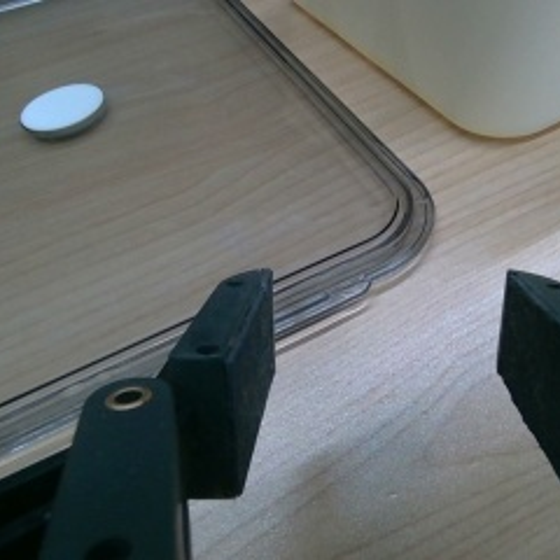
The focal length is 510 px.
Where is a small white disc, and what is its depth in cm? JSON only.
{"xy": [64, 110], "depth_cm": 21.6}
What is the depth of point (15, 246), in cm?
17.5
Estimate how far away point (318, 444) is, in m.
0.12
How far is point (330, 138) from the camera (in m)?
0.20
